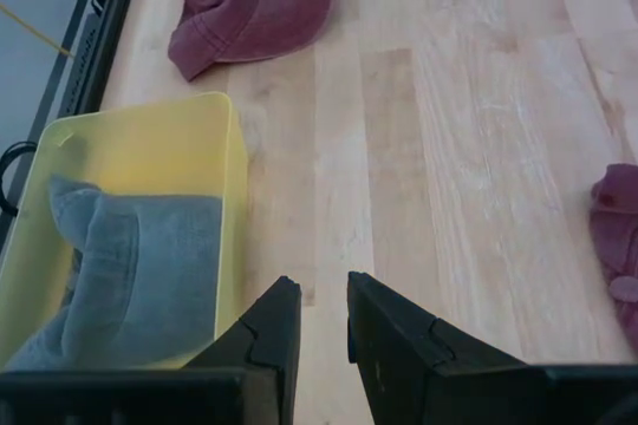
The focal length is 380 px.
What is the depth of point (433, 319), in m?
0.075
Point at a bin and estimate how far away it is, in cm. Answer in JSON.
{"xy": [161, 148], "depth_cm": 36.5}
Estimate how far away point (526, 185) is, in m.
0.295
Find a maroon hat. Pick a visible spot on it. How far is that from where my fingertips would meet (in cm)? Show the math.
Where the fingertips would meet: at (319, 283), depth ~ 11.0 cm
Maroon hat: at (229, 30), depth ~ 38.5 cm
Forward = object depth - fingertip depth = 38.5 - 11.0 = 27.5 cm
Right of the fingertips ~ -6.5 cm
Down from the fingertips ~ -20.8 cm
Straight-line distance = sqrt(forward**2 + right**2 + down**2) = sqrt(27.5**2 + (-6.5)**2 + (-20.8)**2) = 35.1 cm
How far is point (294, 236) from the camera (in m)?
0.322
